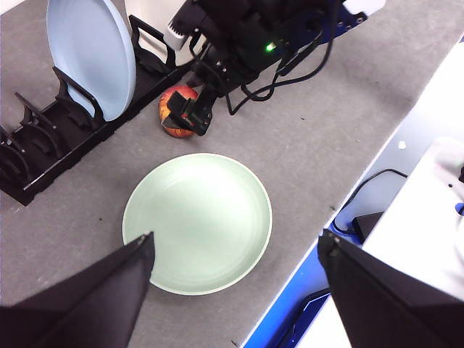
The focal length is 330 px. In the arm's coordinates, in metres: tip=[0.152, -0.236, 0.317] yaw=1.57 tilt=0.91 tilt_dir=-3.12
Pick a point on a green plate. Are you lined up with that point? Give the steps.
Green plate: at (197, 222)
Where the gripper would land if lowered straight down: (247, 332)
Gap right in the picture: about -0.067 m
Gap up in the picture: about 0.139 m
Picture right, in the arm's axes = (cos(yaw), sin(yaw)) = (cos(1.57), sin(1.57)) = (0.001, 1.000)
Picture up, in the arm's axes = (-sin(yaw), cos(yaw)) = (-1.000, 0.001)
Move = gap right * picture right + gap up * picture up = -0.067 * (0.001, 1.000) + 0.139 * (-1.000, 0.001) = (-0.139, -0.067) m
New position = tip + move = (0.152, -0.236) + (-0.139, -0.067) = (0.013, -0.303) m
Length of the move = sqrt((-0.139)^2 + (-0.067)^2) = 0.154 m
Lined up (within 0.02 m)? 0.154 >= 0.02, so no
